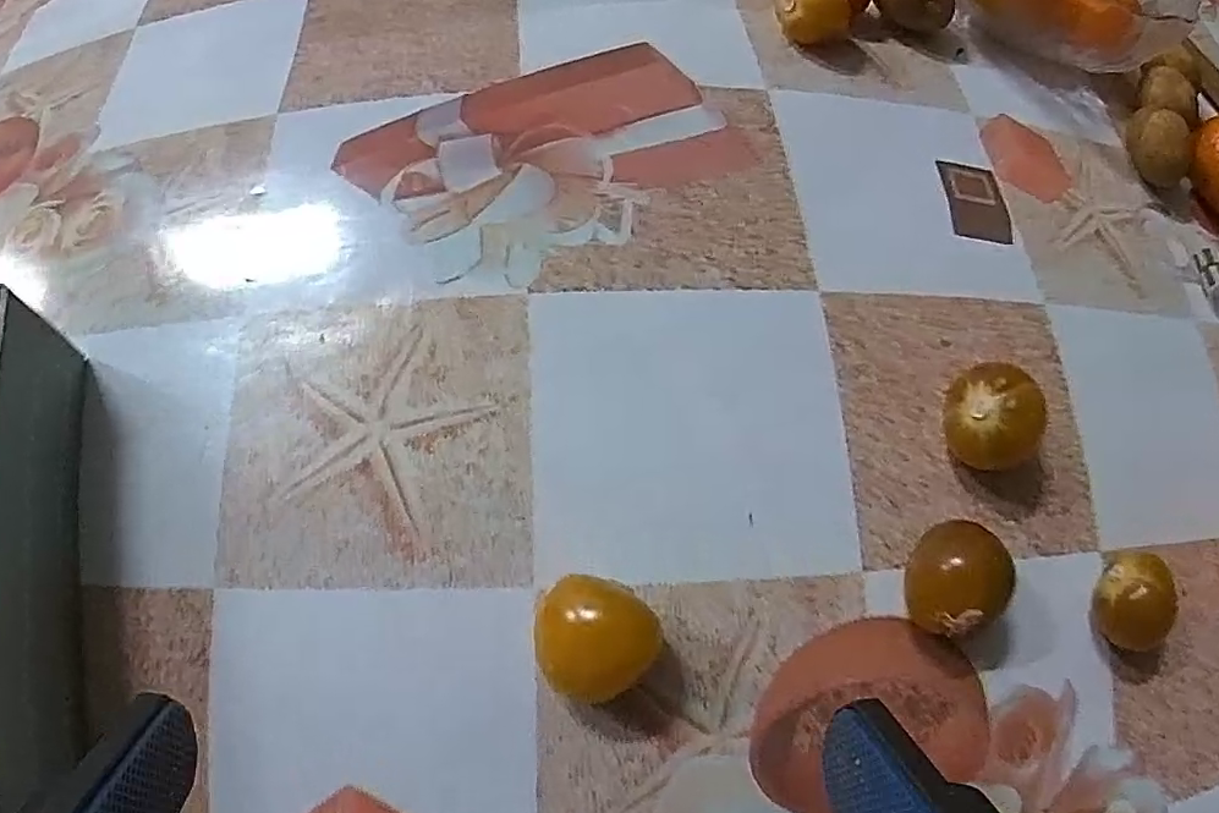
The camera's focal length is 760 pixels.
Input: If an object sitting exactly at the photo's centre swapped places with the dark tray at (33, 432), which way would the dark tray at (33, 432) move, right or left? Return JSON.
Output: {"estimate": "right"}
Input: If the photo is rotated 90 degrees clockwise, which ends up farther right: the yellow tomato at (594, 636) or the worktop at (670, 407)? Return JSON.
Output: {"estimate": "the worktop"}
Input: Is more or less of the dark tray at (33, 432) found on the photo's right half than on its left half? Return JSON.
Output: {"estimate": "less"}
